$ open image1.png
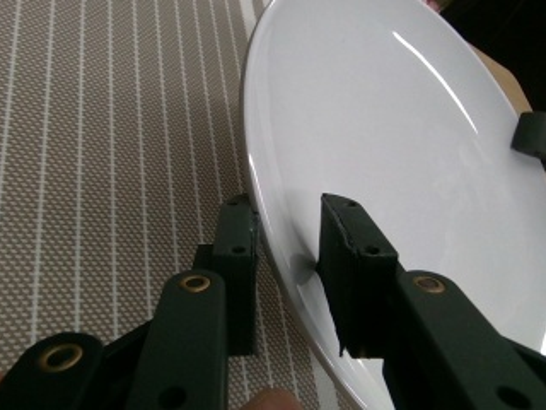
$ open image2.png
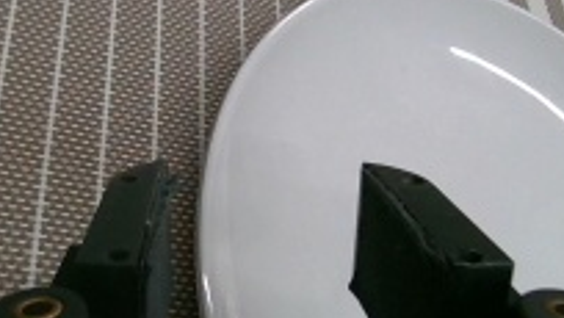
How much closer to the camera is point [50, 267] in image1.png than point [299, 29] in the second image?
1.7 inches
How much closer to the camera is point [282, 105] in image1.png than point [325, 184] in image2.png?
1.2 inches
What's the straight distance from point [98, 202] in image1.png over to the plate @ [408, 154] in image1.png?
5.7 inches
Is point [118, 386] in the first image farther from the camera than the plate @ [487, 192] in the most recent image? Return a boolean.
false
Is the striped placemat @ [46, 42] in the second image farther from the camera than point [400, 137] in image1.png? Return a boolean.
false
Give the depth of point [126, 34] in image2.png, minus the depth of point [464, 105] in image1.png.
-2.2 inches
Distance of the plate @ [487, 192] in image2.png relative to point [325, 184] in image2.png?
2.4 inches
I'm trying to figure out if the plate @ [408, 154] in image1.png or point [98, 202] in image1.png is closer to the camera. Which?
point [98, 202] in image1.png
